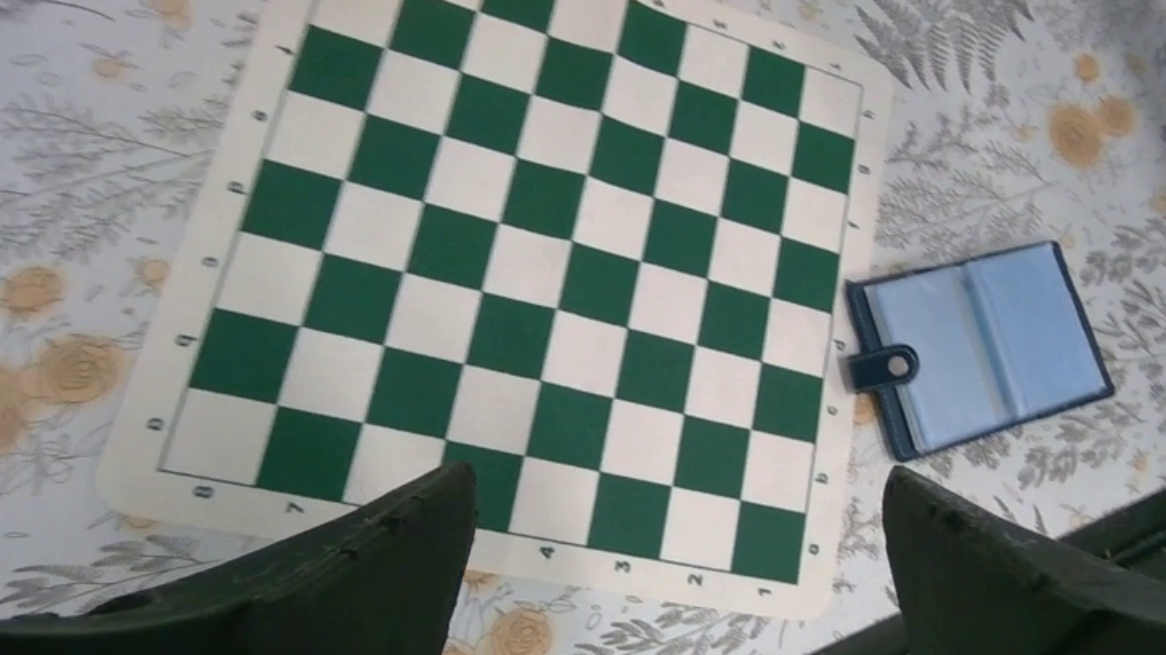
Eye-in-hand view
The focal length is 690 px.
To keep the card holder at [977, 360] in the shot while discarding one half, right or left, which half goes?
left
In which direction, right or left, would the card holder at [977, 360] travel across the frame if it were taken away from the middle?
right
